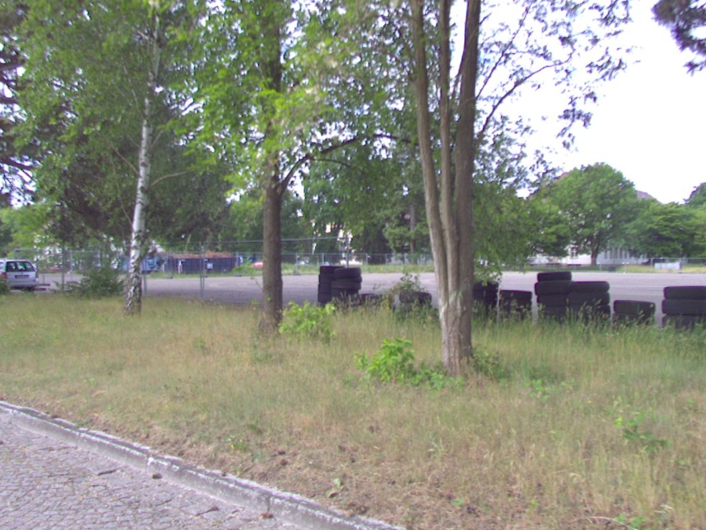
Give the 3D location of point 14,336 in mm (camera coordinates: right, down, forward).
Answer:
(-5572, 1139, 10885)

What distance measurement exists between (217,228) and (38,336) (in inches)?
566

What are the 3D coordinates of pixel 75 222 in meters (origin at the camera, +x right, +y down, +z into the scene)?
(-12.07, -1.80, 28.80)

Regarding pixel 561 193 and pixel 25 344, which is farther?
pixel 25 344

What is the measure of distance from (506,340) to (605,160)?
3.51 meters

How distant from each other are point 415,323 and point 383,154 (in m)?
3.27

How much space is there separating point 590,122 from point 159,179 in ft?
29.4

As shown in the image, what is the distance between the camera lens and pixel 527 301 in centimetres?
1158

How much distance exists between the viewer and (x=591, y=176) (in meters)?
6.60

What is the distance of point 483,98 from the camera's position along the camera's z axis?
7.21 metres

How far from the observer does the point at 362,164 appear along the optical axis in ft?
32.2

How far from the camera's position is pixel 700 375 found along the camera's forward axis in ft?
22.2

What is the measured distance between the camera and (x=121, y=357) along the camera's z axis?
885 cm

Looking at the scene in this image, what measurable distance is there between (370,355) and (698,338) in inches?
169

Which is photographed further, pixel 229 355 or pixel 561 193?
pixel 229 355

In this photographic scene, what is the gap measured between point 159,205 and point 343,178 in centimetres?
674

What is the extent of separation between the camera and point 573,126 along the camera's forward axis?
7.60m

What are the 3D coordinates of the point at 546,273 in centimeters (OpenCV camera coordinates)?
(332, 14, 1170)

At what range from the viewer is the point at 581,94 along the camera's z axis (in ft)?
24.5

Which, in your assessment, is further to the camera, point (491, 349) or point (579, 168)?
point (491, 349)

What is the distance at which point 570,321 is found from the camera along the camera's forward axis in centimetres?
1102

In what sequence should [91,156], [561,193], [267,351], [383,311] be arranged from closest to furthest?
1. [561,193]
2. [267,351]
3. [383,311]
4. [91,156]

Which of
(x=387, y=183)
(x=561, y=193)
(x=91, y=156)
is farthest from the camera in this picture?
(x=91, y=156)
